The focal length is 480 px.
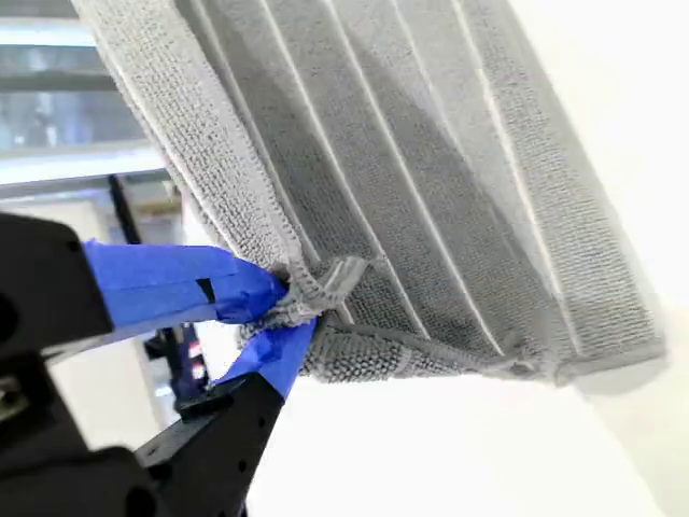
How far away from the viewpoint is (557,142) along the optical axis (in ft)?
0.55

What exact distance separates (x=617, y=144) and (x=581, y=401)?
95 millimetres

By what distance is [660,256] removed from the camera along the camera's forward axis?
0.15 meters

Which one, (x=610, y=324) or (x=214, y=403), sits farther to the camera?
(x=610, y=324)

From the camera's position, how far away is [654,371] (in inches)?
6.34

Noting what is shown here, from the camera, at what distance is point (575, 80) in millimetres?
168

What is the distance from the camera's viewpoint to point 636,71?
0.15 m

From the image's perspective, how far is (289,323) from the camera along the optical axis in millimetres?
123

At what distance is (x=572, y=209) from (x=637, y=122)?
0.03 meters

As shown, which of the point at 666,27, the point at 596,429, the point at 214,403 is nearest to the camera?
the point at 214,403

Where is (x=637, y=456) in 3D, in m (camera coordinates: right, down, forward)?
(0.102, 0.070, 0.171)

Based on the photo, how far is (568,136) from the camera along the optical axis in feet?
0.55

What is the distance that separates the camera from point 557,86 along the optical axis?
0.560 feet

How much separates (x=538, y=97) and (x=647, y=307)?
79mm

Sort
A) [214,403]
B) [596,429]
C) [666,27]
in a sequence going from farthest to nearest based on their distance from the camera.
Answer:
[596,429] > [666,27] > [214,403]

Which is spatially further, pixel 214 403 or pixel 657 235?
pixel 657 235

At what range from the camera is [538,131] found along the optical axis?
169 millimetres

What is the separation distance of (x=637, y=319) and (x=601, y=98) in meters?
0.07

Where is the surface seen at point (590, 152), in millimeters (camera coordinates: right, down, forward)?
(82, -36, 166)

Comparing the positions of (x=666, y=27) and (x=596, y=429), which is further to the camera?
(x=596, y=429)

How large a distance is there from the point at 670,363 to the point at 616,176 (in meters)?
0.06

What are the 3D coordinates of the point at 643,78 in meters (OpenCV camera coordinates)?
(0.092, -0.056, 0.152)
